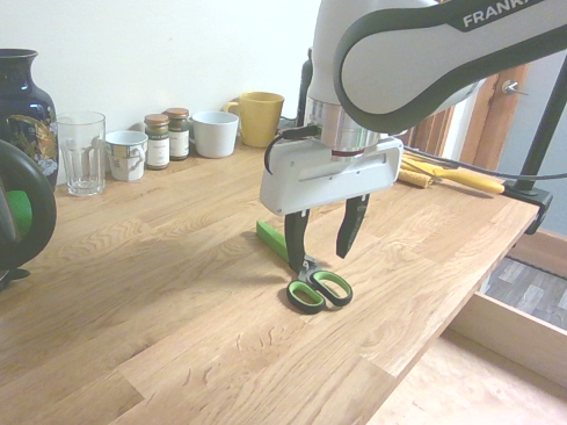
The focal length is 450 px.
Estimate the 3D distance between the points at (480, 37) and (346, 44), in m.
0.100
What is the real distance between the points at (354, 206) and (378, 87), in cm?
26.0
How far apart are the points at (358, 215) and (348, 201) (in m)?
0.023
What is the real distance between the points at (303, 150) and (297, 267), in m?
0.163
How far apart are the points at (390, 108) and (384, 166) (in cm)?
22.6
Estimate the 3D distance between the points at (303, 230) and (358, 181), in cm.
9.2
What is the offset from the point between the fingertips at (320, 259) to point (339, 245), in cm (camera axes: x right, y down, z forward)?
3.0, -1.6, 2.1
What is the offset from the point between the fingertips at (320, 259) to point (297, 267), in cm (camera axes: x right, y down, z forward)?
-3.7, 0.5, -3.4
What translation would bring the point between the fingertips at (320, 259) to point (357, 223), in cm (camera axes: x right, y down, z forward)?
4.8, -4.9, -0.8
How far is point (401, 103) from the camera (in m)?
0.356
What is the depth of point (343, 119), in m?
0.487
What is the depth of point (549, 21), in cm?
29.5
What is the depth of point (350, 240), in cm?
60.9
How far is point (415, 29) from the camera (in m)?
0.338
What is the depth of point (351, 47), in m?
0.369
